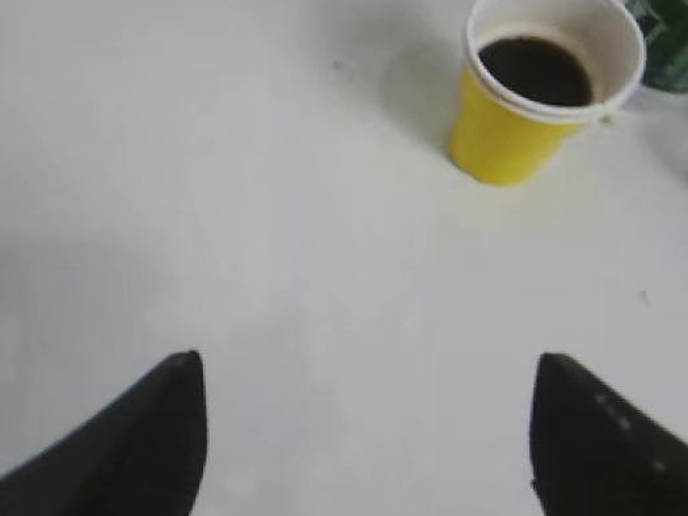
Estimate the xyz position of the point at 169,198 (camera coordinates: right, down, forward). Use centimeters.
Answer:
(-8.1, -2.8, 30.0)

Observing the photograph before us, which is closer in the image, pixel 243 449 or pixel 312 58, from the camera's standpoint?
pixel 243 449

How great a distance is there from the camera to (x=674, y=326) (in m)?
0.295

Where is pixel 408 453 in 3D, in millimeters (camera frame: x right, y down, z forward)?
(26, 79, 267)

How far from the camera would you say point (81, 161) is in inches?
11.94

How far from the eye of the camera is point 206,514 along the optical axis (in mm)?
253

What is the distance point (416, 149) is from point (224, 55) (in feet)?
0.366

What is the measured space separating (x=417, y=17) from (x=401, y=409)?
0.701 ft

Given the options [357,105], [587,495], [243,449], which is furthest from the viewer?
[357,105]

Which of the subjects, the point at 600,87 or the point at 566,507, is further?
the point at 600,87

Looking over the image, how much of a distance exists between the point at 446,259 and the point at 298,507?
12.3 centimetres

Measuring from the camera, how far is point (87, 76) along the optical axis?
0.321 metres

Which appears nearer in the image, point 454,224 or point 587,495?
point 587,495

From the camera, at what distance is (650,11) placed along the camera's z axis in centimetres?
29.0

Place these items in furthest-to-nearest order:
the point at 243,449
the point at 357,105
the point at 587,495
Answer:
the point at 357,105 > the point at 243,449 > the point at 587,495

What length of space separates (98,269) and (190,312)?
0.148ft

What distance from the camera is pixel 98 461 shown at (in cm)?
8.0

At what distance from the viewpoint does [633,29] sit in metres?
0.255

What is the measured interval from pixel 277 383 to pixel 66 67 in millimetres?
191

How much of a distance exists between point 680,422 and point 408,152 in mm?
171

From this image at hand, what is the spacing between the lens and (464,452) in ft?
0.881

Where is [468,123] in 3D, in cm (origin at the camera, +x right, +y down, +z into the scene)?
(5.5, -6.0, 28.3)

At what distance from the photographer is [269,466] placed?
10.27 inches
